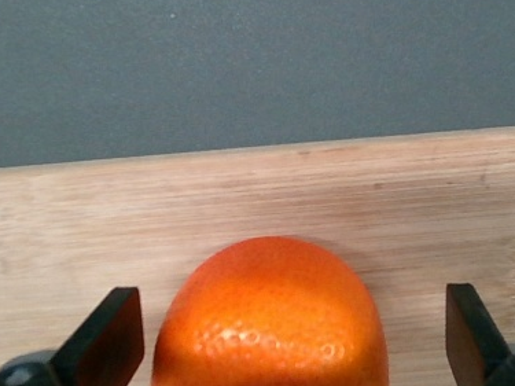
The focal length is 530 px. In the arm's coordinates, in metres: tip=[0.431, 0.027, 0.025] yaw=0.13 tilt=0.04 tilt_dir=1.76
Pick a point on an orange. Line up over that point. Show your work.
Orange: at (272, 346)
Going straight down, the gripper lands at: (296, 321)
Offset right in the picture ≈ -0.004 m
Offset up in the picture ≈ 0.007 m (as if seen from straight overhead; perspective puts the point's pixel below the landing spot)
Picture right, in the arm's axes = (cos(yaw), sin(yaw)) = (cos(0.13), sin(0.13)) = (0.992, 0.130)
Picture up, in the arm's axes = (-sin(yaw), cos(yaw)) = (-0.130, 0.992)
Move = offset right · picture right + offset up · picture up = -0.004 · (0.992, 0.130) + 0.007 · (-0.130, 0.992) = (-0.005, 0.006) m
Target = tip + move = (0.431, 0.027) + (-0.005, 0.006) = (0.426, 0.033) m
Length of the move = √((-0.005)² + 0.006²) = 0.008 m
Already lined up (within 0.02 m)? 0.008 < 0.02, so yes
